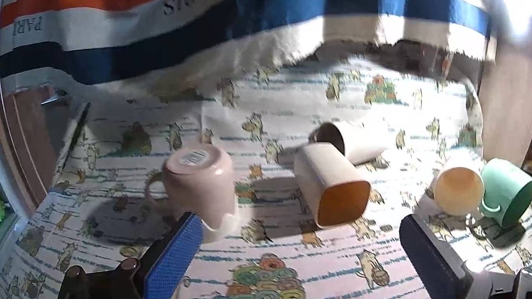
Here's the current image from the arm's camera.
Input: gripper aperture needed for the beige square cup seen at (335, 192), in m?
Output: About 0.074m
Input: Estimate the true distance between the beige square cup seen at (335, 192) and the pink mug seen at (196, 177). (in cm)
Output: About 14.7cm
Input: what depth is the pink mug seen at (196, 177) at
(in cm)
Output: About 20.8cm
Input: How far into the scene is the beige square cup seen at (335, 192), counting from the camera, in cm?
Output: About 25.1cm
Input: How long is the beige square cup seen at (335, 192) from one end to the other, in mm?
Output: About 117mm
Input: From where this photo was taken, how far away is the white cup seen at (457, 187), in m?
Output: About 0.270m
